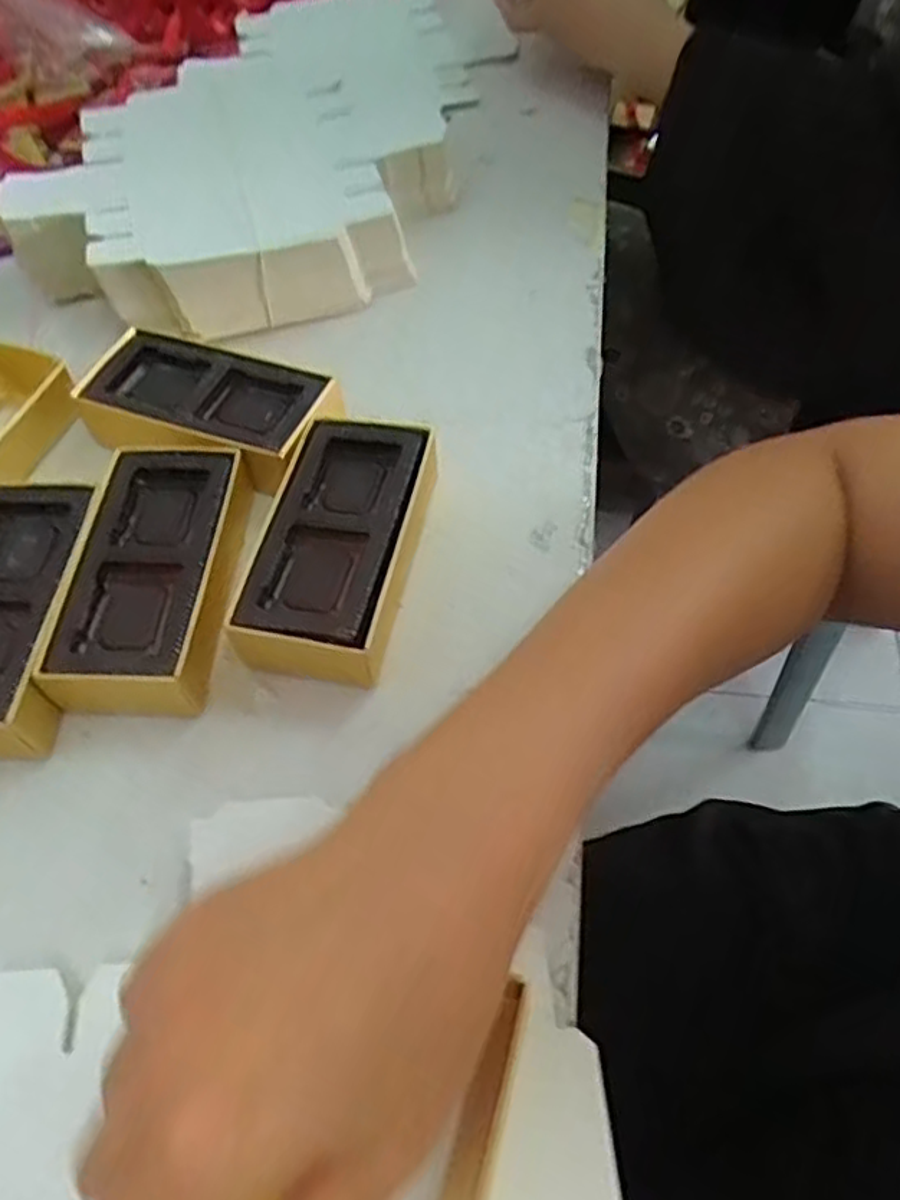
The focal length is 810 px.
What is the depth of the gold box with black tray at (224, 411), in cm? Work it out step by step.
Edge pixels: (110, 348), (340, 415)
True span ≈ 11.4 cm
Span in the image = √((340 - 110)² + (415 - 348)²) = 240 px
Distance from the camera = focal length · true span / span in the image = 810 · 11.4 / 240 = 38.5 cm
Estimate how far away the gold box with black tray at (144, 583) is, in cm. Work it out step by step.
Edge pixels: (174, 450), (113, 713)
True span ≈ 11.2 cm
Span in the image = √((174 - 113)² + (713 - 450)²) = 270 px
Distance from the camera = focal length · true span / span in the image = 810 · 11.2 / 270 = 33.6 cm
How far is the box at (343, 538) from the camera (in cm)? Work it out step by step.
Edge pixels: (371, 422), (294, 675)
True span ≈ 11.0 cm
Span in the image = √((371 - 294)² + (675 - 422)²) = 264 px
Distance from the camera = focal length · true span / span in the image = 810 · 11.0 / 264 = 33.8 cm
